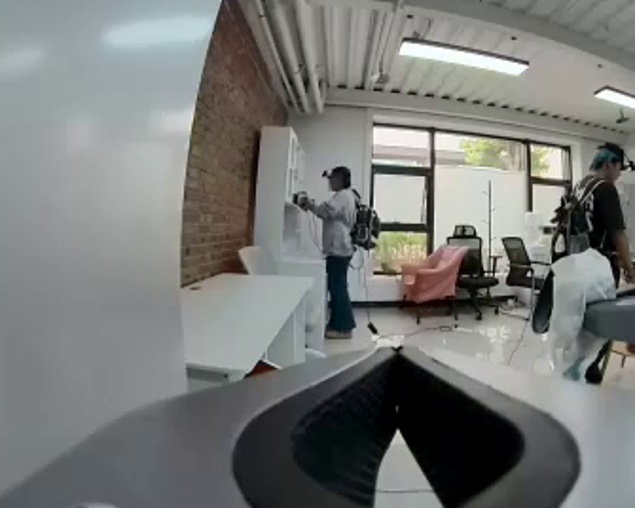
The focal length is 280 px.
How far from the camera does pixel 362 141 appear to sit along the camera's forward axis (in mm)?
3614

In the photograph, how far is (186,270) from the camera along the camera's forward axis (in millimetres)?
1555

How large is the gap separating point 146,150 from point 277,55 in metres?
2.510

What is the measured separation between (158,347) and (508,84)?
4.082 metres

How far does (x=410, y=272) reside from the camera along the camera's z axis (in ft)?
11.515

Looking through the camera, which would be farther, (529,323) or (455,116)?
(455,116)

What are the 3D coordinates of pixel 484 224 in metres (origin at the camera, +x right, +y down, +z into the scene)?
(2.480, -0.403, 3.802)

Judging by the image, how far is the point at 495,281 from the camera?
3.032m

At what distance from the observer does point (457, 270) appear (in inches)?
121.00

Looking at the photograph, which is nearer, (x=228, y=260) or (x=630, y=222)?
(x=228, y=260)

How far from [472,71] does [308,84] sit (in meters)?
1.938

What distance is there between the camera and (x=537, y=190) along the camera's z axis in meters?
3.698

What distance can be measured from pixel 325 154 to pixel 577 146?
14.056 ft

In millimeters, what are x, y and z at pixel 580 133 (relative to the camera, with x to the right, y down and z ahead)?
(4299, -1959, 3192)

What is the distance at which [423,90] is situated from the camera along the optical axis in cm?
322.3

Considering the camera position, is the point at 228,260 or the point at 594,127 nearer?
the point at 228,260

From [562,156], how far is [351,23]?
165.70 inches

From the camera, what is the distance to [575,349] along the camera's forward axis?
0.161 meters

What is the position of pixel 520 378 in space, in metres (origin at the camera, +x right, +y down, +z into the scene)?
(0.057, 0.040, 0.069)

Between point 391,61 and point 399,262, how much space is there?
8.739 ft

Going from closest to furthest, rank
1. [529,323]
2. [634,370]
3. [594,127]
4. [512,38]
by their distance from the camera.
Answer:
1. [634,370]
2. [512,38]
3. [529,323]
4. [594,127]

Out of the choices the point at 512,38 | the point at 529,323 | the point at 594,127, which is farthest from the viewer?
the point at 594,127

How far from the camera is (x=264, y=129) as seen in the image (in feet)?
7.759
